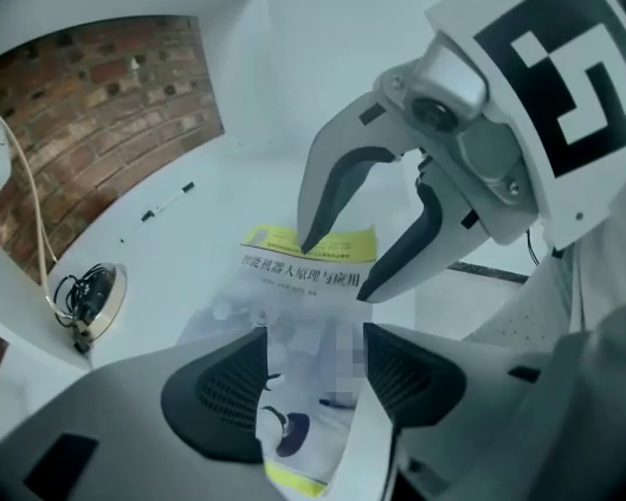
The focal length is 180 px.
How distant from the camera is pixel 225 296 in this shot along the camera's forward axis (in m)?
0.186

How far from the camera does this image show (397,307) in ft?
0.590

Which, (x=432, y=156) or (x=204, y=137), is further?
(x=204, y=137)

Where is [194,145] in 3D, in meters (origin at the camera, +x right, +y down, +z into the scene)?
(-0.400, -0.350, 0.478)

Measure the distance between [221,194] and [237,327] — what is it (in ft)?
1.057

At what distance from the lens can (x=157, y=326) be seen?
0.584 feet

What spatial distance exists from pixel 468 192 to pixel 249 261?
0.221 metres

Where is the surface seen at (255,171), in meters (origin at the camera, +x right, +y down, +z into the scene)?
(-0.156, -0.212, 0.439)

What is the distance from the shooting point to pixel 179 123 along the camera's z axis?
1.310 ft

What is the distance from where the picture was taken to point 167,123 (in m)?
0.364

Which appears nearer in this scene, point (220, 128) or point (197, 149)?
point (197, 149)

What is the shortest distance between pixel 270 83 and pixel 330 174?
50.6 centimetres

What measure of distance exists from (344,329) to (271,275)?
0.098 meters

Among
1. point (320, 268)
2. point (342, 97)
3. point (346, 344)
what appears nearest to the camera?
point (346, 344)

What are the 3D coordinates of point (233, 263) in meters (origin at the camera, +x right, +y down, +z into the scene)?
(-0.104, 0.018, 0.223)

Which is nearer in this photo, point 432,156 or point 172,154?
point 432,156

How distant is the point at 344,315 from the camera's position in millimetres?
165

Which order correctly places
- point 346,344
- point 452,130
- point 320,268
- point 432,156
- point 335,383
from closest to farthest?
point 452,130
point 432,156
point 335,383
point 346,344
point 320,268

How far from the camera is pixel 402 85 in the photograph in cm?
6.7

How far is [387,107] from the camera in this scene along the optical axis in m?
0.083

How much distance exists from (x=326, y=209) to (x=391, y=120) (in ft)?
0.232

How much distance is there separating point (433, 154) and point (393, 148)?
24 mm

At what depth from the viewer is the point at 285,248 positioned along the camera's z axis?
0.224 m
